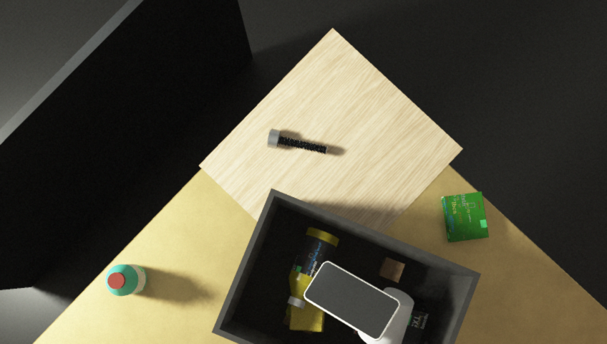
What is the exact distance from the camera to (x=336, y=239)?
145.1cm

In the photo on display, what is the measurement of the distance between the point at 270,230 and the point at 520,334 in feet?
1.72

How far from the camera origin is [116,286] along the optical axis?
1.44 m

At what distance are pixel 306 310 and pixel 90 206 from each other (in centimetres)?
104.0

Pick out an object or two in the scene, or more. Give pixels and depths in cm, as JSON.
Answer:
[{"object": "block", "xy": [391, 269], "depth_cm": 153.9}]

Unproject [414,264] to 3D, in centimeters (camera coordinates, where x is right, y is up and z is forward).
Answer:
(21.6, -17.8, 157.7)

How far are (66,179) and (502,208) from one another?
1293 mm

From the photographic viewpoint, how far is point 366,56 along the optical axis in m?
2.53

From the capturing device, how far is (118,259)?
1.58 metres

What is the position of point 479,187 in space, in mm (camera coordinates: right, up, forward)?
(537, -47, 2486)

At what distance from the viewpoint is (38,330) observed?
8.019 ft

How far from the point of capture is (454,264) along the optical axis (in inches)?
53.60

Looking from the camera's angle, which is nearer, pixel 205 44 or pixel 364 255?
pixel 364 255

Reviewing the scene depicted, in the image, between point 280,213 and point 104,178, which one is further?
point 104,178

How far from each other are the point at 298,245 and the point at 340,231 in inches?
3.42

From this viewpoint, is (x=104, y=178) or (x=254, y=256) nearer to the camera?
(x=254, y=256)

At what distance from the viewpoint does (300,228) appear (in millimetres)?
1585

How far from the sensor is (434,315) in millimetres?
1566
